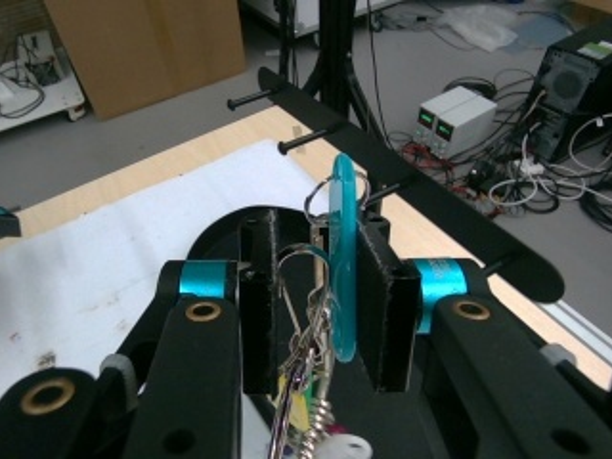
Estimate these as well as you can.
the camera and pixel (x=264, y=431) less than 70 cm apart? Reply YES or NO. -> YES
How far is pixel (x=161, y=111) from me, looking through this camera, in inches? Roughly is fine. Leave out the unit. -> 71
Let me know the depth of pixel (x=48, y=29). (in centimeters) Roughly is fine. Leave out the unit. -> 190
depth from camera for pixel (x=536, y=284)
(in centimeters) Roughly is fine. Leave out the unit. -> 19
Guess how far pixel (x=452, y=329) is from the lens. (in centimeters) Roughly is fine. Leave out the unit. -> 7
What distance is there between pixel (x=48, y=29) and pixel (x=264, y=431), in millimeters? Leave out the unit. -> 2299
